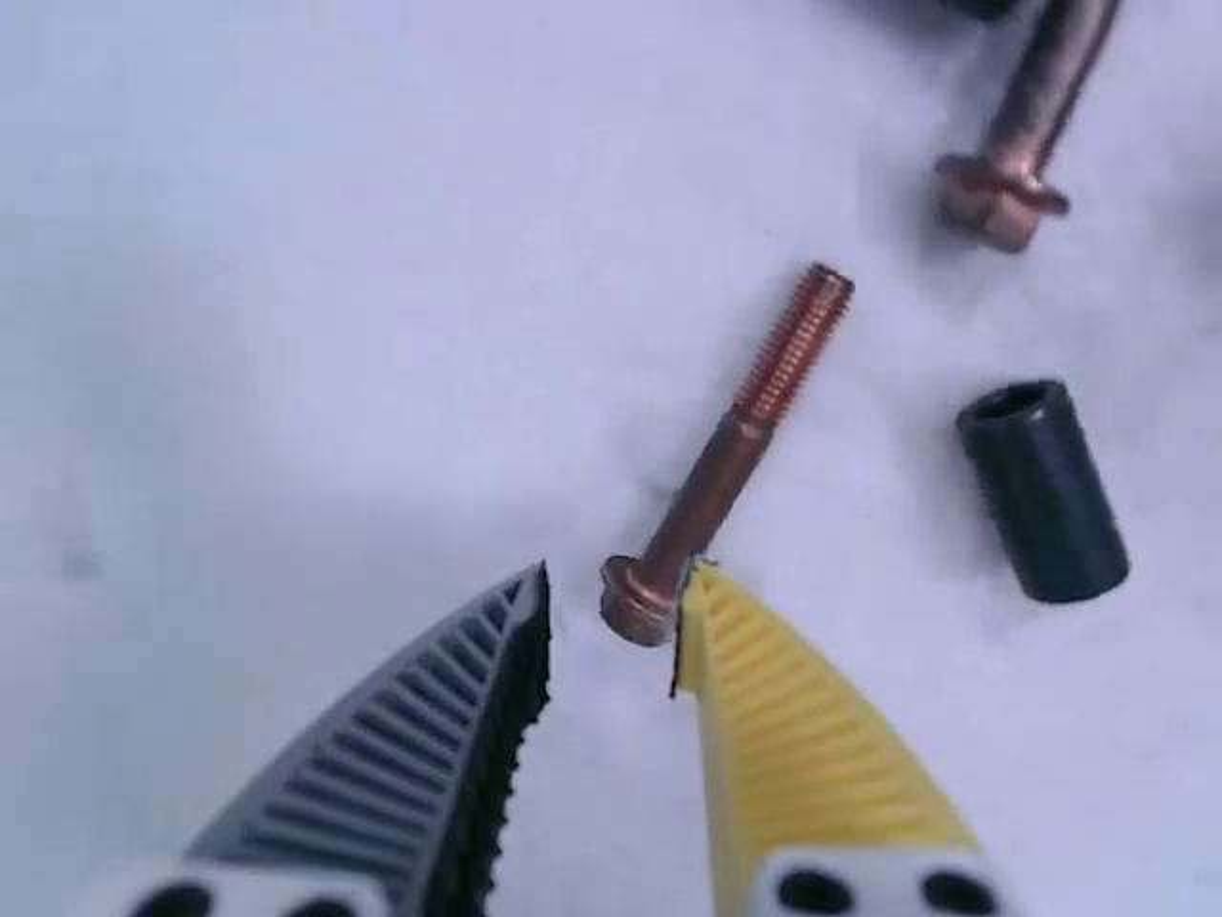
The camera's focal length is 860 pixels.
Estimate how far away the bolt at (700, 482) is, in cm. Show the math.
True size ~ 7.5 cm
Edge pixels: (618, 634), (819, 264)
Size in the image = sqrt((819 - 618)**2 + (634 - 264)**2) = 421 px
Distance from the camera = focal length * true size / size in the image = 860 * 7.5 / 421 = 15.3 cm
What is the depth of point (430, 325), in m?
0.16
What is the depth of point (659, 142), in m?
0.15
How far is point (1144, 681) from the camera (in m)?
0.16
